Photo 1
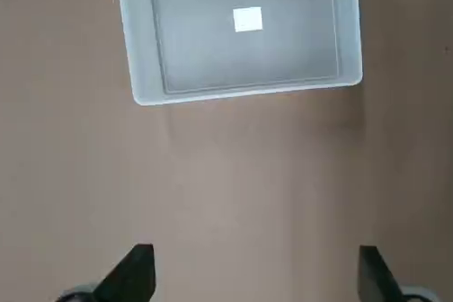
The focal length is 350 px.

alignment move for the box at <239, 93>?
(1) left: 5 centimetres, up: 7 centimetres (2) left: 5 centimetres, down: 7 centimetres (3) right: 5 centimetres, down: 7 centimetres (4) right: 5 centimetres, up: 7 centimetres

1

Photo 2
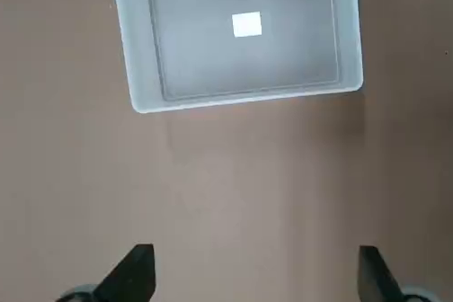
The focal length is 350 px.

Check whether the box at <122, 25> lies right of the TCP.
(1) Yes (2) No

2

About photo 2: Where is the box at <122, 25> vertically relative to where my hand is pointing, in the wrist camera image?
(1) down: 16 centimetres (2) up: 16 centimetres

2

